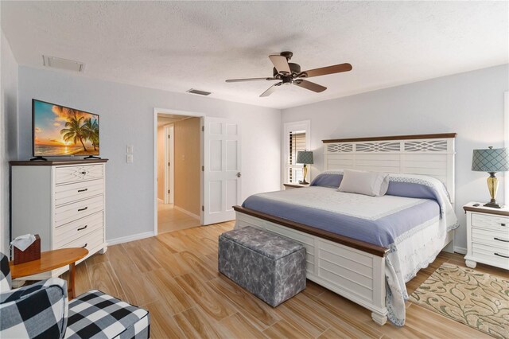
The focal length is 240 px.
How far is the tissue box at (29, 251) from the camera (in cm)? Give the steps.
Endpoints: (34, 234), (34, 260)
Physical span ≈ 20.7 cm
Span in the image = 260 − 234 = 26 px
Depth = focal length × physical span ÷ span in the image = 240 × 20.7 ÷ 26 = 191.1 cm
